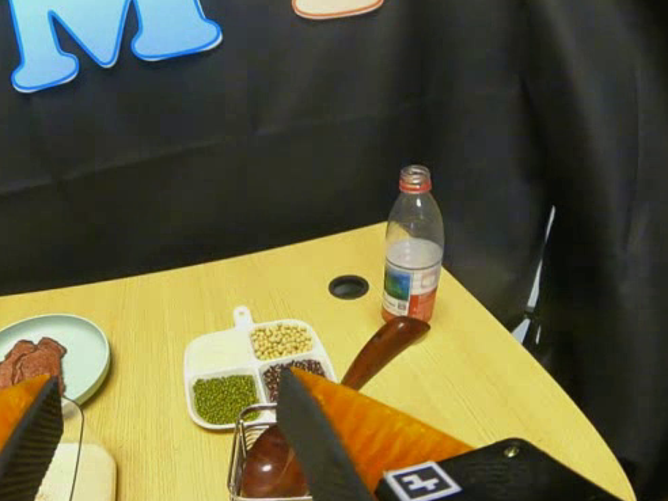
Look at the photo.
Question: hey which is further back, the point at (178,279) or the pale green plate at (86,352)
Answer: the point at (178,279)

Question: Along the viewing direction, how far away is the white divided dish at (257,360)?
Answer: 45.1 centimeters

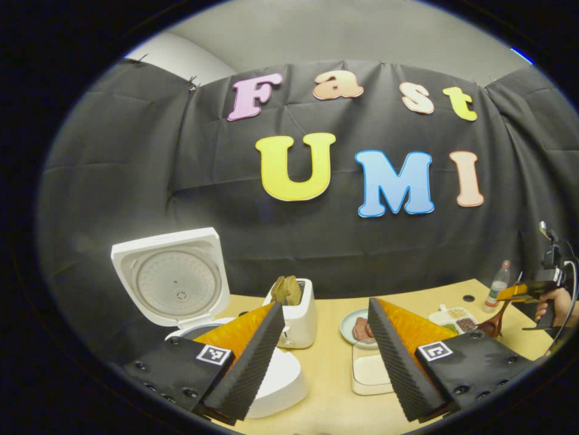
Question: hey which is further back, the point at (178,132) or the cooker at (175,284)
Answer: the point at (178,132)

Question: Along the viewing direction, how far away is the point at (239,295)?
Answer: 92.4 centimeters

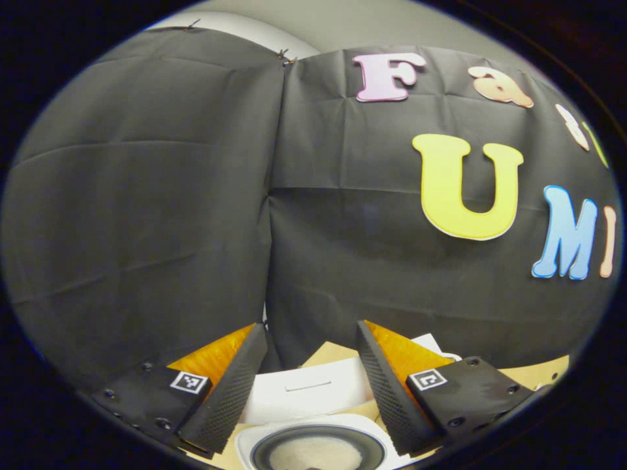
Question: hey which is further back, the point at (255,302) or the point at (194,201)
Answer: the point at (255,302)

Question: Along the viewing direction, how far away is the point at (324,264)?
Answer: 68.3 centimeters

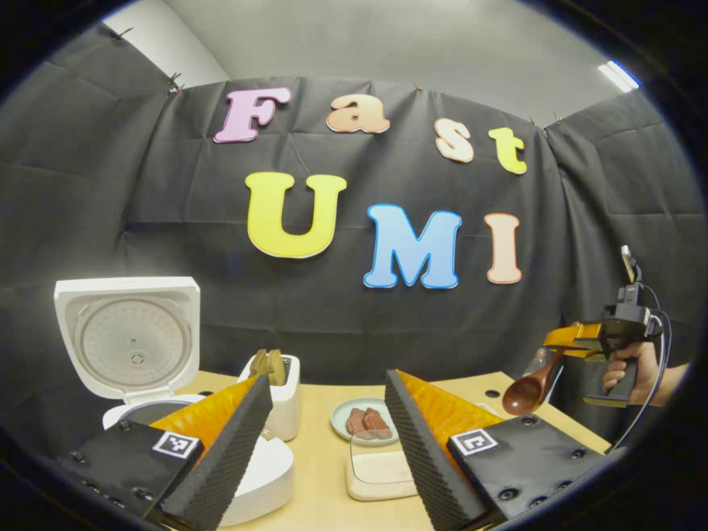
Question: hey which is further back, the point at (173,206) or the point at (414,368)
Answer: the point at (414,368)

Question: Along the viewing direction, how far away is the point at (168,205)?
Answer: 75.8 centimeters

